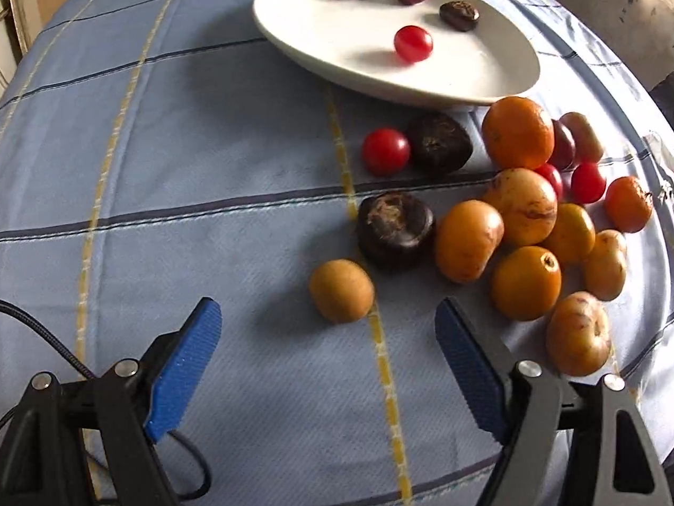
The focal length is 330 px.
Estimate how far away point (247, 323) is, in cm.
14.5
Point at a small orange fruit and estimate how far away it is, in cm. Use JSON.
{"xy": [516, 125], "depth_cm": 15.2}
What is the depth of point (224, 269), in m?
0.157
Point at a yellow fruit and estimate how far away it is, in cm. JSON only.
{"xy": [528, 279], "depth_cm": 12.9}
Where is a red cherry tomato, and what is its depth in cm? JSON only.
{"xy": [383, 149], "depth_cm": 17.3}
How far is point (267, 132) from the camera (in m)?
0.200
